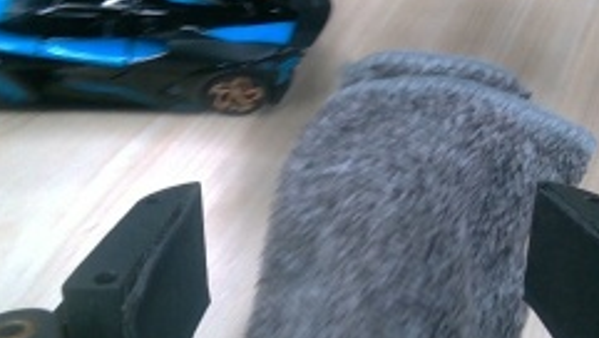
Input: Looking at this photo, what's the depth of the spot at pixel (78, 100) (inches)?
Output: ~6.9 in.
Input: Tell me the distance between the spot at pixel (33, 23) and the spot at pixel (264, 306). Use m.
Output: ~0.107 m.
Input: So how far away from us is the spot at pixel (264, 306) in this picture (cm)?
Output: ~14.6 cm.
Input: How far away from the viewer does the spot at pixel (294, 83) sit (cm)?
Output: ~20.5 cm.
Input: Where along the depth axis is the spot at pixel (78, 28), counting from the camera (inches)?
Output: ~6.5 in.
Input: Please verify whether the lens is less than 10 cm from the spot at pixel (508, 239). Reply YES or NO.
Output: NO.
